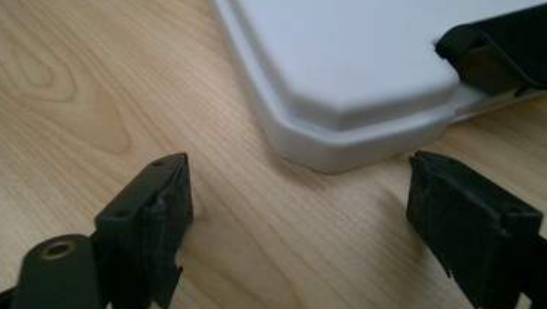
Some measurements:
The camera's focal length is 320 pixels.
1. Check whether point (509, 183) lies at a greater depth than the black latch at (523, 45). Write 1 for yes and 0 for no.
1
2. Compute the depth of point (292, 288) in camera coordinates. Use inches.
3.7 inches from the camera.
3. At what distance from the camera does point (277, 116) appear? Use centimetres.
I'd say 10.1 centimetres.
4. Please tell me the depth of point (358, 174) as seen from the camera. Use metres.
Approximately 0.113 metres.
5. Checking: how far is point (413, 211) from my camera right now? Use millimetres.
95 millimetres from the camera.
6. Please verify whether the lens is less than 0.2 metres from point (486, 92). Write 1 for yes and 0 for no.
1
